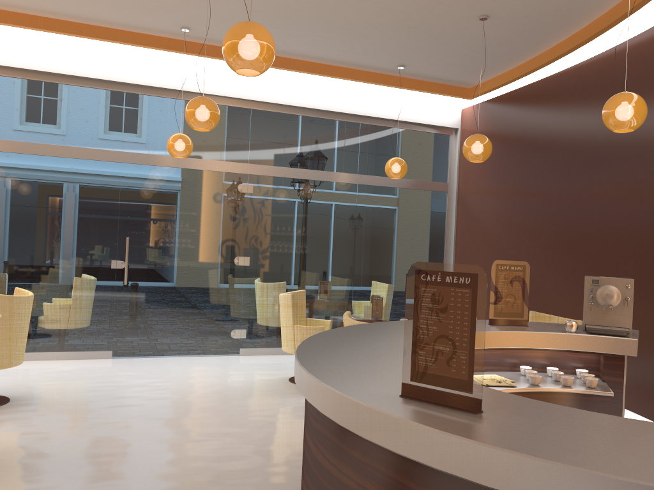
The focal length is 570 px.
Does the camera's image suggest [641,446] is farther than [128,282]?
No

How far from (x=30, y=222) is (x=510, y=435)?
6824 millimetres

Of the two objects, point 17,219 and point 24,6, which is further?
point 17,219

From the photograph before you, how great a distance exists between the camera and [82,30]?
654cm

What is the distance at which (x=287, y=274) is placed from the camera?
799cm

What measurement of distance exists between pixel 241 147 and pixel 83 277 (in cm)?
263

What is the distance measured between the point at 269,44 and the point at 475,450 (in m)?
2.45

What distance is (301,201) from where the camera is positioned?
8.05m

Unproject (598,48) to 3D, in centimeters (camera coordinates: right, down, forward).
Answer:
(299, -217, 623)

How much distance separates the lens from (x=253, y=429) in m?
4.72

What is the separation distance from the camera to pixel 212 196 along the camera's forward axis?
25.0 feet

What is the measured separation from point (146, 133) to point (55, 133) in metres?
1.06

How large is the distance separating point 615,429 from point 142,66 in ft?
23.1

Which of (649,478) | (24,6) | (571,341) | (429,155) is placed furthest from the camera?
(429,155)

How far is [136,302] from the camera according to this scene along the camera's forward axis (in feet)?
23.9

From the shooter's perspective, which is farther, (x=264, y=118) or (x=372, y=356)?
(x=264, y=118)

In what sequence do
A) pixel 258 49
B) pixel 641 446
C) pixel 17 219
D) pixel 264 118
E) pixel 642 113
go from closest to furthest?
pixel 641 446 → pixel 258 49 → pixel 642 113 → pixel 17 219 → pixel 264 118

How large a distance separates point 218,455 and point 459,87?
6335 millimetres

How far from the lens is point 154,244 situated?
7356 mm

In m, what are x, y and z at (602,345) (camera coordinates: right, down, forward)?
(1.62, 0.59, 3.33)

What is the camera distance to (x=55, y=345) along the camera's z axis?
6.96m

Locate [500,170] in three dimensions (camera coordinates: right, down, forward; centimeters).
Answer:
(241, -104, 788)

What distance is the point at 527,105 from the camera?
7.40 meters
